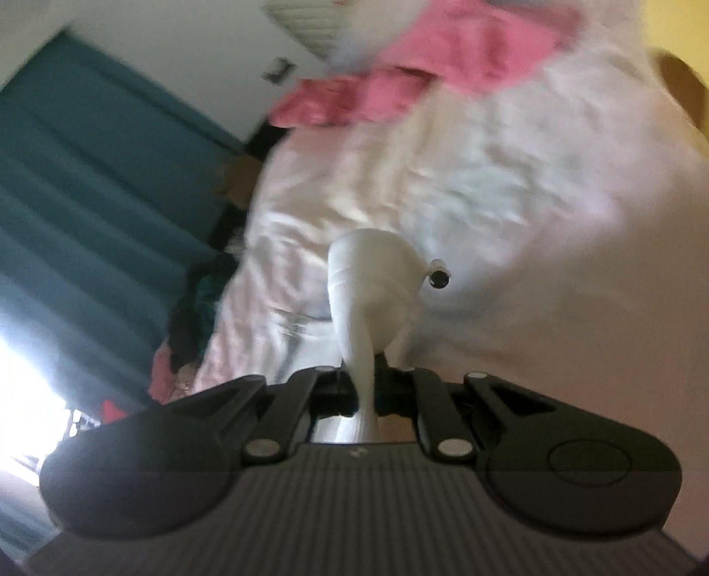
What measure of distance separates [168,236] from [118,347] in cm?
63.9

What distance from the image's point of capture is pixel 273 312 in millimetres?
559

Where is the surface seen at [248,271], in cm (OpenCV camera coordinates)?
(-23.6, -1.0, 67.1)

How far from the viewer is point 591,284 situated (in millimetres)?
197

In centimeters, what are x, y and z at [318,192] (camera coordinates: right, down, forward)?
(-8.4, -17.1, 64.9)

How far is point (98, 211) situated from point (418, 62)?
165.6 centimetres

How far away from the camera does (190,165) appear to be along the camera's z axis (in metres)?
1.63

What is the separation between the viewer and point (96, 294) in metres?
1.25

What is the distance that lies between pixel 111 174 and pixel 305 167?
1411mm

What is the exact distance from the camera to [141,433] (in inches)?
2.06

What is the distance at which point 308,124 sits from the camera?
2.451 feet

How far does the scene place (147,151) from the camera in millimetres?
1469

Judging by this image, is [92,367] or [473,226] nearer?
[473,226]

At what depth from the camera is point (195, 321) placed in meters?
1.25

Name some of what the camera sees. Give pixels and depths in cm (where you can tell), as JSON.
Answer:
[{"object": "white bedsheet", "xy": [510, 186], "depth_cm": 30.7}, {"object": "pink cloth", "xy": [412, 75], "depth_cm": 52.3}, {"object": "garment", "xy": [368, 284]}]

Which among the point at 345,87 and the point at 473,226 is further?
the point at 345,87

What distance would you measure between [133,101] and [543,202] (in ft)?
7.00

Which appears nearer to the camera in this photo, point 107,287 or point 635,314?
point 635,314
